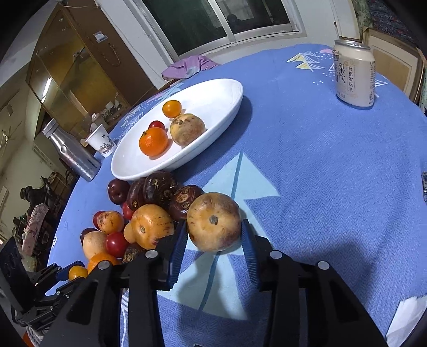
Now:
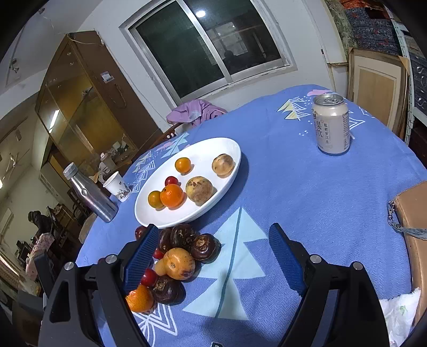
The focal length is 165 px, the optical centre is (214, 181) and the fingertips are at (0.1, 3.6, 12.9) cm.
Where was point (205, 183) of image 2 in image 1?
[195, 120]
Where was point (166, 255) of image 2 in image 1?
[134, 215]
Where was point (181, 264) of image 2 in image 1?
[153, 228]
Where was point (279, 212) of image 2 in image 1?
[295, 161]
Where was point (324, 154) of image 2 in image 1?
[346, 105]
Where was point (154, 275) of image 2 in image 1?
[124, 242]
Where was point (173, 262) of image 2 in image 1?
[142, 225]
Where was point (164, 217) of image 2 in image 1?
[144, 168]
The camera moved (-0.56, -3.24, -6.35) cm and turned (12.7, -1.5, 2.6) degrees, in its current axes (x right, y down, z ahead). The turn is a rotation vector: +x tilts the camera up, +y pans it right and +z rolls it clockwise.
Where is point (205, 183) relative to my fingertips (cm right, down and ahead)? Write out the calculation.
In image 1: (195, 120)
Lens distortion: too large to triangulate
Depth ~ 26.3 cm
Right of the camera = (x - centre x) * depth / focal length = (205 - 214) * 26.3 / 165 = -1.4 cm
Down from the camera = (y - centre y) * depth / focal length = (183 - 181) * 26.3 / 165 = 0.3 cm
From the fingertips = (right, down, depth) - fingertips = (-1.4, 0.3, 26.3) - (0.1, 3.6, 12.9) = (-1.5, -3.3, 13.4) cm
Between the fingers? no
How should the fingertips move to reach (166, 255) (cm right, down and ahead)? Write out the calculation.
In image 1: (134, 215)
Lens distortion: noticeable, but triangulation still works here
With the camera's turn undone = (134, 215) rotated by (-12.7, 1.5, -2.6) degrees = (136, 259)
Shift in x = 136 - 166 = -30 px
Pixels from centre = 136 - 214 = -78 px
Depth = (focal length * move right - pixels from centre * move ahead) / shift = (165 * (-0.56) - (-78) * (-6.35)) / (-30) = (-92.4 - 495.3) / (-30) = -587.7 / (-30) = 19.6 cm
Right of the camera ~ -6.4 cm
Down from the camera ~ 9.8 cm
From the fingertips = (right, down, depth) - fingertips = (-6.4, 9.8, 19.6) - (0.1, 3.6, 12.9) = (-6.5, 6.2, 6.7) cm
Between the fingers? no
